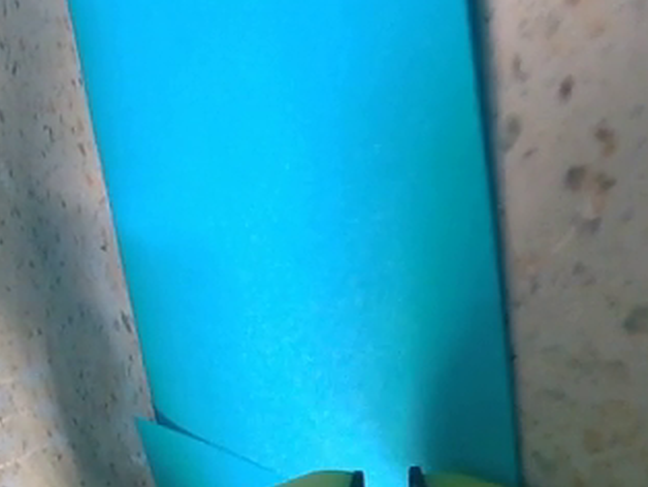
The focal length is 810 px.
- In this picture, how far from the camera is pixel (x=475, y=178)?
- 79 millimetres
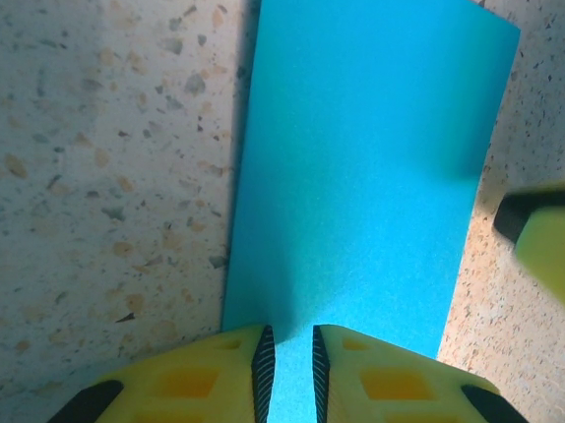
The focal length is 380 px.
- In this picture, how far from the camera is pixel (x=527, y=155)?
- 147 millimetres
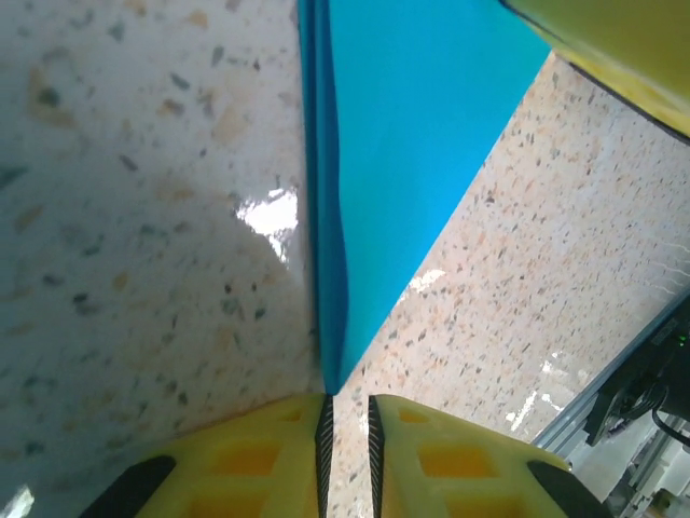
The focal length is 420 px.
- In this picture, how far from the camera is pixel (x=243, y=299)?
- 71 millimetres
